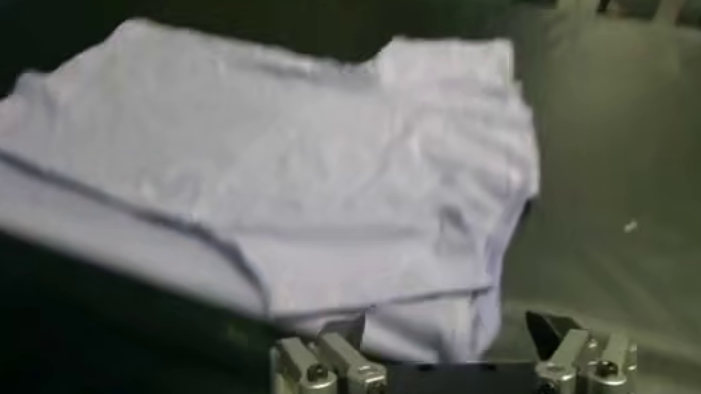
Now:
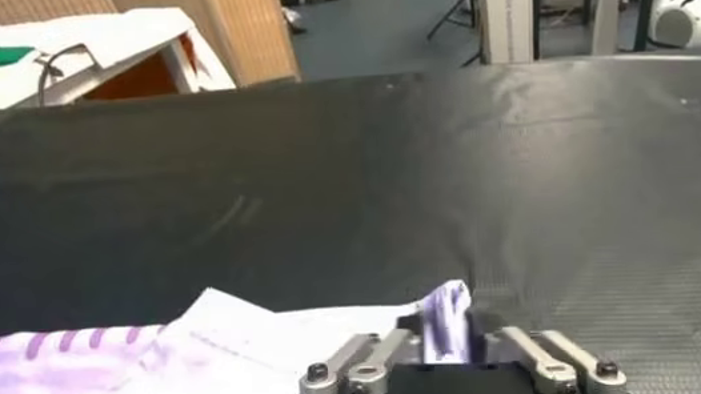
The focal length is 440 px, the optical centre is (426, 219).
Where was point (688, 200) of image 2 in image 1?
[645, 147]
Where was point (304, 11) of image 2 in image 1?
out of view
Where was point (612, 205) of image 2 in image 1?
[596, 140]
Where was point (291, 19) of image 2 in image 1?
out of view
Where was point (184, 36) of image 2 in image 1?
out of view
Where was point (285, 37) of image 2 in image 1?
out of view
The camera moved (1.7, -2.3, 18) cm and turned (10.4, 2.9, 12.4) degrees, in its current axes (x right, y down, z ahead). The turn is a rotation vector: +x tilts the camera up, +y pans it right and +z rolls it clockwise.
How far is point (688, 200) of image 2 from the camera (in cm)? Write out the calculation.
Same point in image 1: (645, 147)
Lens distortion: small
Corrected for the turn = (645, 147) rotated by (-10.4, -2.9, -12.4) degrees = (603, 187)
Disparity in x = 603 - 688 = -85 px
Pixels from centre = 603 - 426 = 177 px
Depth = (focal length * move right - pixels from centre * move ahead) / disparity = (440 * 1.7 - 177 * 18) / (-85) = (748 - 3186) / (-85) = -2438 / (-85) = 28.7 cm
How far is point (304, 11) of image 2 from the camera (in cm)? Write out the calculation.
Same point in image 1: out of view, so can't triangulate
Depth: about 433.1 cm
